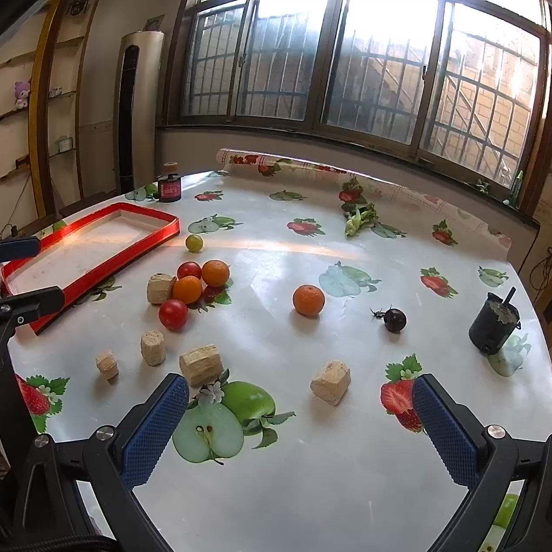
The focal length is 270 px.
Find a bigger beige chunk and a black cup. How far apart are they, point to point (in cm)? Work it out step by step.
Bigger beige chunk: pixel (332, 382), depth: about 21.2 cm
Black cup: pixel (488, 331), depth: about 28.5 cm
Offset in the image plane: about 22.3 cm
Depth offset = 28.5 - 21.2 = 7.3 cm
Straight-line distance = sqrt(offset in the image plane^2 + depth offset^2) = sqrt(22.3^2 + 7.3^2) = 23.5 cm
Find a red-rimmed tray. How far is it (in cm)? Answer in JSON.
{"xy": [84, 253], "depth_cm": 33.6}
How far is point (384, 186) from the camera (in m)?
0.633
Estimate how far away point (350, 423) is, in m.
0.209
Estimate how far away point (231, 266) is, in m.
0.366
